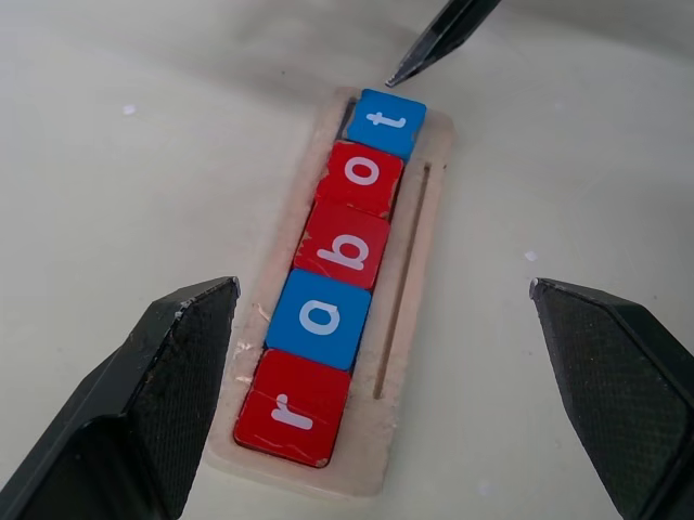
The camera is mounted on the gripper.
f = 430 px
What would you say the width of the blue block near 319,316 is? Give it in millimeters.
30
